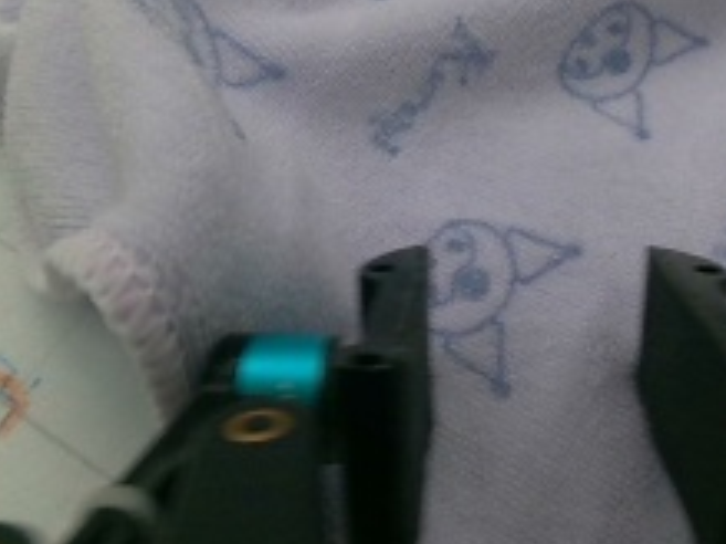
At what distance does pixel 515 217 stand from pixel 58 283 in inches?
2.74

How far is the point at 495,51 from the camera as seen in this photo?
122 mm

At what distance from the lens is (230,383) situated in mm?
82

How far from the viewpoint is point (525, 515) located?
8.5cm

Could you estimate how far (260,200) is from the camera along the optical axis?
0.104m

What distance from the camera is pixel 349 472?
0.075 meters

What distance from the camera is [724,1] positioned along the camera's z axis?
12.7 centimetres

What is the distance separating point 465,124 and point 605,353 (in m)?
0.046

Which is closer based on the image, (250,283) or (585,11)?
(250,283)

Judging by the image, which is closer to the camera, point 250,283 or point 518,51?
point 250,283

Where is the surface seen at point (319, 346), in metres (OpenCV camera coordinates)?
(-0.005, 0.009, 0.084)

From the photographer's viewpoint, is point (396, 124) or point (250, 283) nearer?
point (250, 283)

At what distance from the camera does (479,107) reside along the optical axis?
0.120 metres

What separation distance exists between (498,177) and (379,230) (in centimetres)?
2.1

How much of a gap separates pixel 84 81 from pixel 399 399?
7.3 centimetres

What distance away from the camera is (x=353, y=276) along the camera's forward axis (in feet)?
0.335

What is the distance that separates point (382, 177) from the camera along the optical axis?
0.113m

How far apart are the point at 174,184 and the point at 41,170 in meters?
0.021

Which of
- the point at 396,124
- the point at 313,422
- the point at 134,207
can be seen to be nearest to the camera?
the point at 313,422

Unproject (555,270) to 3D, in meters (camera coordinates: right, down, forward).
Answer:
(0.027, 0.000, 0.100)

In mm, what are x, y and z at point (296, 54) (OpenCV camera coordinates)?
(-11, -37, 124)

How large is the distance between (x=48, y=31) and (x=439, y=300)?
75 millimetres

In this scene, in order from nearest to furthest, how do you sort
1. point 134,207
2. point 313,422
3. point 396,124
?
point 313,422, point 134,207, point 396,124
